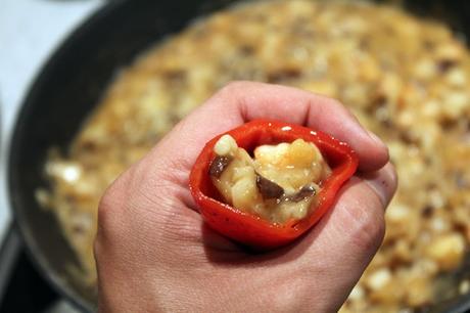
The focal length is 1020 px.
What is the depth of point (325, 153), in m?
0.331
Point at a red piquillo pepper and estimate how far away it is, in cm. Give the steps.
Position in the image: (256, 224)
Opposite edges: (199, 210), (353, 150)
Size in the image = √((353 − 199)² + (210 − 150)²) = 165 px
Actual size ≈ 5.1 cm
Depth = focal length × actual size / size in the image = 1020 × 5.1 / 165 = 31.5 cm
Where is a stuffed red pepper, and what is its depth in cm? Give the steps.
Position in the image: (269, 181)
Opposite edges: (195, 197), (357, 161)
Size in the image = √((357 − 195)² + (197 − 161)²) = 166 px
Actual size ≈ 5.2 cm
Depth = focal length × actual size / size in the image = 1020 × 5.2 / 166 = 32.0 cm
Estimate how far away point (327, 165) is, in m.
0.330
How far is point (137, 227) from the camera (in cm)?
33.3
